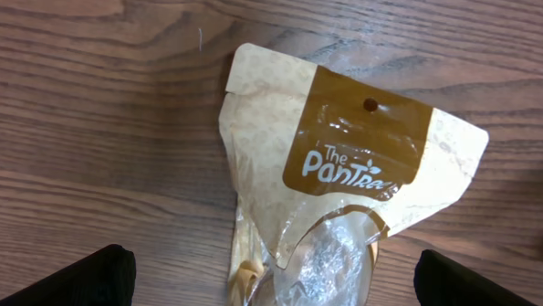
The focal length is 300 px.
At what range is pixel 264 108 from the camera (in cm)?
15.4

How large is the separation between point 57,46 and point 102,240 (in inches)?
5.38

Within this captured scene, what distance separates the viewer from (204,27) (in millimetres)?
181

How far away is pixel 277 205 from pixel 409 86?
0.116 m

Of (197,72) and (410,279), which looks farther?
(410,279)

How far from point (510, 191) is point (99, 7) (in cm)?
29.9

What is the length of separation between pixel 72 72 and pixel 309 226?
175 millimetres

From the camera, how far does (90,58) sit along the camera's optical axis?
7.28 inches

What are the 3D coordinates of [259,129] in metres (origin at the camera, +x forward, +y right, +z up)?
(0.154, -0.006, 0.012)

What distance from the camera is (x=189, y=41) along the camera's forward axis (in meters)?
0.183

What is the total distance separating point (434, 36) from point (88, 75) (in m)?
0.218

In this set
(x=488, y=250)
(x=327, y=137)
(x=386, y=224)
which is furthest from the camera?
(x=488, y=250)

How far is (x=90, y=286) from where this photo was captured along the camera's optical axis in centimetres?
7.6

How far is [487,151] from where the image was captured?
0.201 m

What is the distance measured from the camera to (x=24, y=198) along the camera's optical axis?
0.210 metres

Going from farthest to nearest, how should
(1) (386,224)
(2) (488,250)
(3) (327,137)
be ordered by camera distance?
1. (2) (488,250)
2. (1) (386,224)
3. (3) (327,137)

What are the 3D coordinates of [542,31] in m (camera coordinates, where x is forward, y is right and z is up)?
(0.182, 0.167, 0.075)

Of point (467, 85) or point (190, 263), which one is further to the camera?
point (190, 263)

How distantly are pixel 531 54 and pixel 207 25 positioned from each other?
20.3 cm

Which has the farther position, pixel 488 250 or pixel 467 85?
pixel 488 250

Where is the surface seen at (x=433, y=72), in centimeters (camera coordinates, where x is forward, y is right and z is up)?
(18.8, 10.3, 5.1)

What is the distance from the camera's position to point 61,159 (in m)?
0.202

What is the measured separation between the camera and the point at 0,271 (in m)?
0.226
